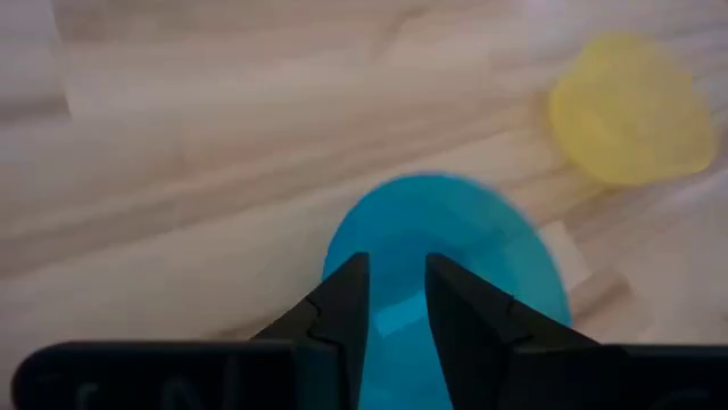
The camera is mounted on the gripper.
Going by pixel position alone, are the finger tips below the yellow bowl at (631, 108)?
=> Yes.
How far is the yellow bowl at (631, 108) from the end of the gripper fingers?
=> 31.6 centimeters.
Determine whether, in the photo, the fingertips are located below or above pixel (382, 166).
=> Below.
